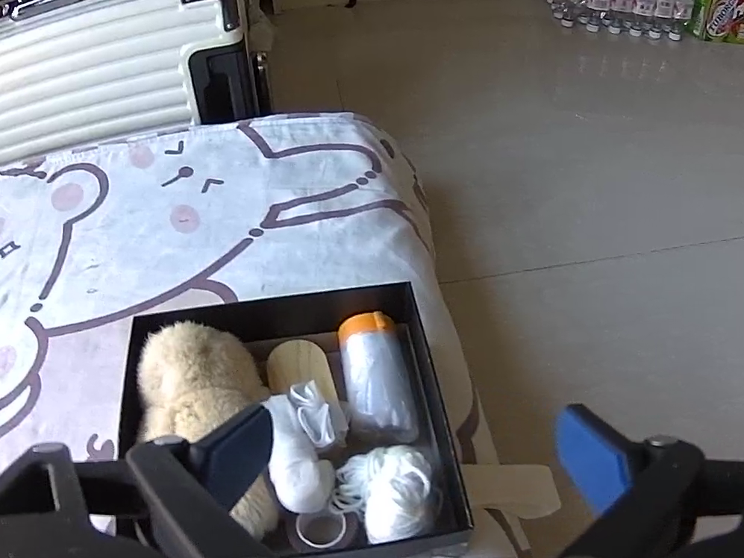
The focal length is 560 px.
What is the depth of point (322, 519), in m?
0.302
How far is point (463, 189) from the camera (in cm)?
83.1
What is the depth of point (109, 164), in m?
0.572
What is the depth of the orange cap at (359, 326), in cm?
40.4
